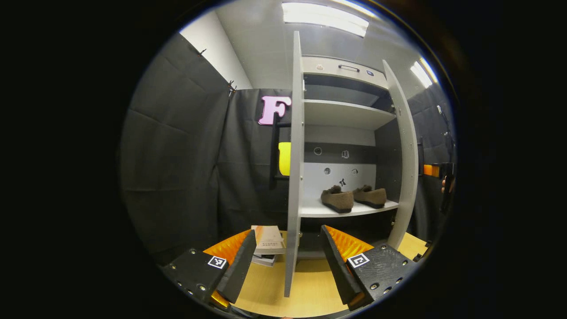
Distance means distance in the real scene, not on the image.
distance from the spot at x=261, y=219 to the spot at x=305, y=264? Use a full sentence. The 3D distance between the spot at x=261, y=219 and the spot at x=305, y=264 comes to 0.794 m.
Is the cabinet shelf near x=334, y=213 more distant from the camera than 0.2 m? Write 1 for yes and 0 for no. 1
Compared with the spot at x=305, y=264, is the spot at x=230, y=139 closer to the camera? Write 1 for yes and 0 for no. 0
